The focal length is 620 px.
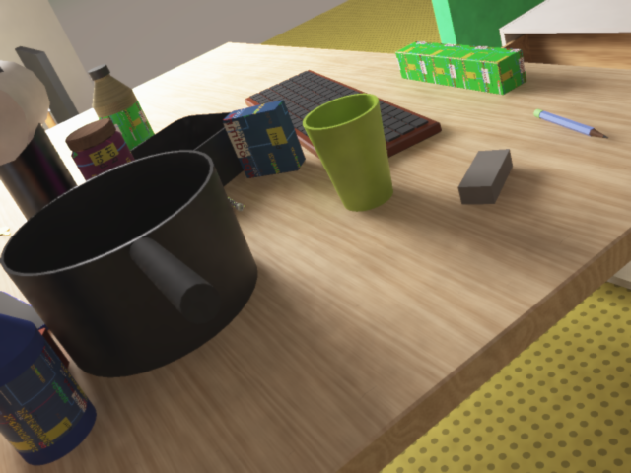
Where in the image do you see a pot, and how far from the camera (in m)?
(111,287), 0.475 m

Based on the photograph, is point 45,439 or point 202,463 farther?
point 45,439

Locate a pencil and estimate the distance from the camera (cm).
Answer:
[568,123], 62.7 cm

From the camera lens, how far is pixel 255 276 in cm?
58.5

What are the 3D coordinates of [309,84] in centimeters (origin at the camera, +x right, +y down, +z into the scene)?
(-1.0, -24.8, 100.4)

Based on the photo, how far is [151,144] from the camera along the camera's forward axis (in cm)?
87.6

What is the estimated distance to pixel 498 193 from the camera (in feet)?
1.869

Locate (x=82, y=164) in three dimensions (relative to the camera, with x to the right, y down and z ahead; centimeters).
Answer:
(-26.7, -8.3, 70.6)

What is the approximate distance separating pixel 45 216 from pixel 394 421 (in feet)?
1.320

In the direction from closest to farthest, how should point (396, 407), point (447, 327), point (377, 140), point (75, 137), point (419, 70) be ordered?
1. point (396, 407)
2. point (447, 327)
3. point (377, 140)
4. point (75, 137)
5. point (419, 70)

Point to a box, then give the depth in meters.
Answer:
[462, 66], 0.794 meters

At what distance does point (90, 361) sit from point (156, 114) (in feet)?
2.617

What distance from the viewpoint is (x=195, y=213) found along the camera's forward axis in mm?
500

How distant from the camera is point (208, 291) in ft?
1.060

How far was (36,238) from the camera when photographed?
591 mm

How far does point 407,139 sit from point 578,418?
34.05 inches

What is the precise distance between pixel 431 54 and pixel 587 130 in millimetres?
301

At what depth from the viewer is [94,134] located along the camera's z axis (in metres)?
0.693

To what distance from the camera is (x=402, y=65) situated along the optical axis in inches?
35.86

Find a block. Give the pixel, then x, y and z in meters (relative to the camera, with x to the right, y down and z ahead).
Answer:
(485,176), at (0.157, -0.055, 0.569)

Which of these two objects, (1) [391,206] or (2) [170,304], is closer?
(2) [170,304]
